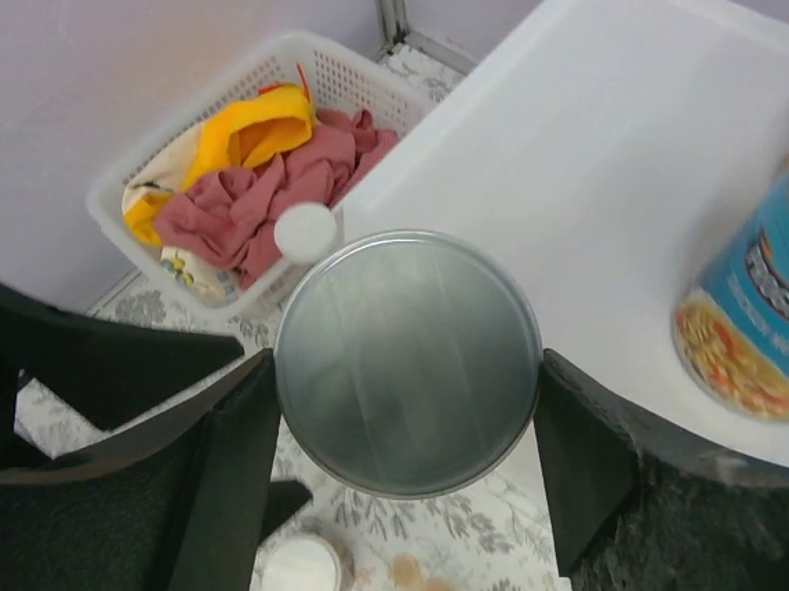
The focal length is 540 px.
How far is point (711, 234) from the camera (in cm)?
29.4
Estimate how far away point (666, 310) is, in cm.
27.8
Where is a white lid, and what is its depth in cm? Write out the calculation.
Location: (302, 572)
Edge pixels: (264, 572), (340, 572)
Span in the image = 340 - 264 = 76 px
Physical span ~ 6.4 cm
Distance from the camera = focal length * physical span / span in the image = 540 * 6.4 / 76 = 45.5 cm
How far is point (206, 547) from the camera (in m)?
0.09
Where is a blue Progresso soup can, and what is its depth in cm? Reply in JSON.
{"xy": [759, 327], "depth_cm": 20.4}
